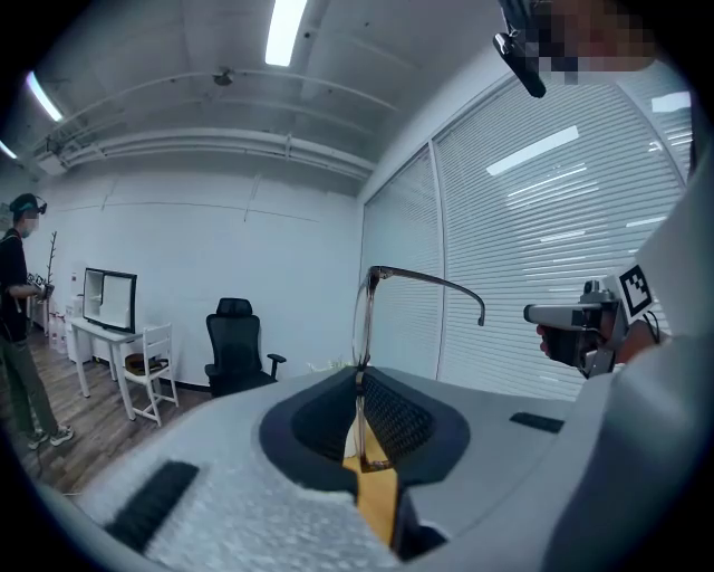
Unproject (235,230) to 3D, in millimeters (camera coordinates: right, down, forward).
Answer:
(-1359, -607, 1602)

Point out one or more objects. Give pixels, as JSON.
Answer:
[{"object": "glasses", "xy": [362, 324]}]

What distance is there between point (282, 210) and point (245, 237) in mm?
534

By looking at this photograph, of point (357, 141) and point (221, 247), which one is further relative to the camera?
point (357, 141)

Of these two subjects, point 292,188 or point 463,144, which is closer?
point 463,144

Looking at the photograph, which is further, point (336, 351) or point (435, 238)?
point (336, 351)

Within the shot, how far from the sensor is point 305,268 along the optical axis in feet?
6.157

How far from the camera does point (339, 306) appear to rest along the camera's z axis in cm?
195.2

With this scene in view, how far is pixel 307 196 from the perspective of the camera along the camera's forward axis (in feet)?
6.400

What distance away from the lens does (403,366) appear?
1060 millimetres

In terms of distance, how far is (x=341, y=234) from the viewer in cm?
206.9

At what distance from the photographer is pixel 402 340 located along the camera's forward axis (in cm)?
111.5

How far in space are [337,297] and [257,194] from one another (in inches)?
62.58

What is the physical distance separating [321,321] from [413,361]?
118.0 cm

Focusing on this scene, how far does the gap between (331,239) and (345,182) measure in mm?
914

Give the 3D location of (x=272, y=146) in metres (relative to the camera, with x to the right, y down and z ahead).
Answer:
(-0.897, -1.468, 1.379)

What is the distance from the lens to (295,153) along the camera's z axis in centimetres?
149.2

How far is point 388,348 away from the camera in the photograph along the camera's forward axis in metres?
1.238
